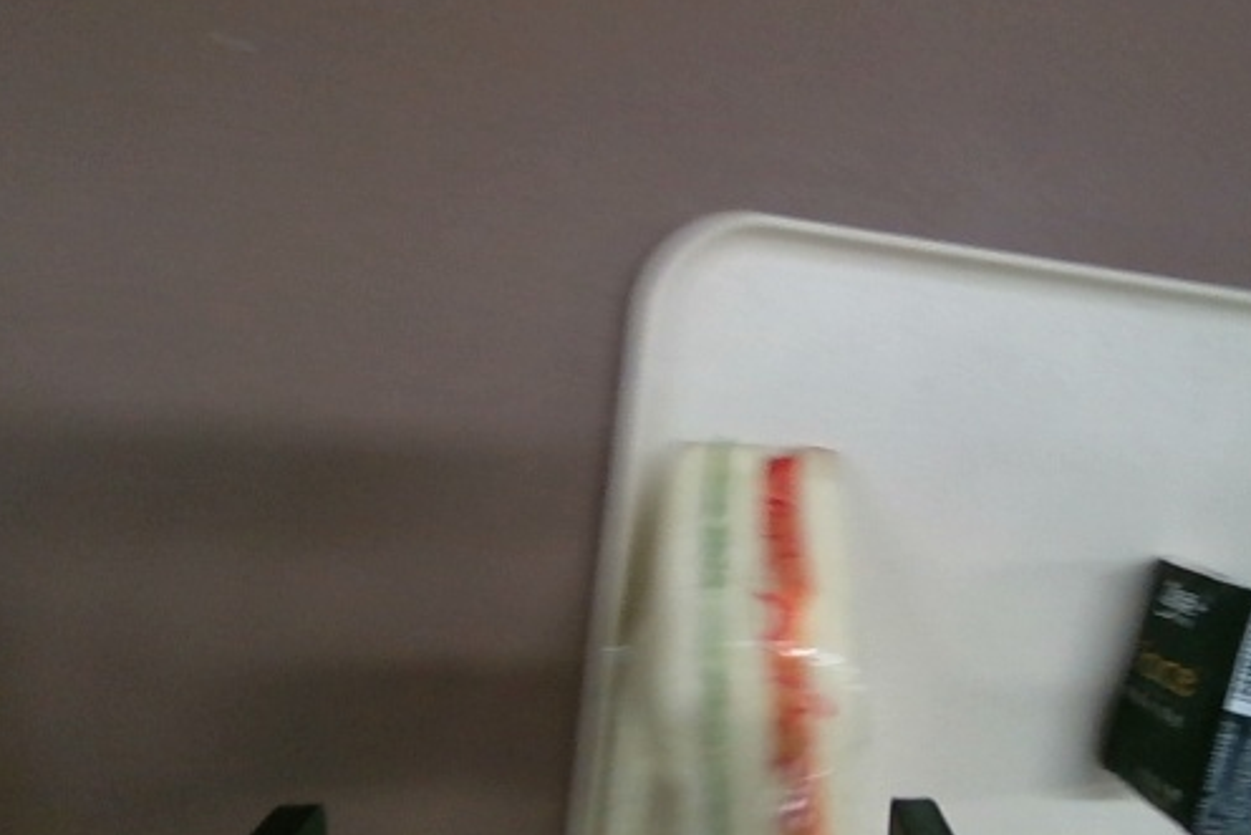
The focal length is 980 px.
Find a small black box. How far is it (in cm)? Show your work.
Location: (1214, 700)
Opposite edges: (1169, 819), (1243, 588)
Span in the image = sqrt((1243 - 1169)^2 + (819 - 588)^2) = 243 px
Real span ≈ 7.1 cm
Depth = focal length * real span / span in the image = 980 * 7.1 / 243 = 28.6 cm
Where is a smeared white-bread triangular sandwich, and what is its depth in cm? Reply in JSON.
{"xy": [735, 730], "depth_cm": 23.7}
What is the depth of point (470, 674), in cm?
29.7
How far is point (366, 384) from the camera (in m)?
0.288
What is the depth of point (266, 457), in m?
0.285
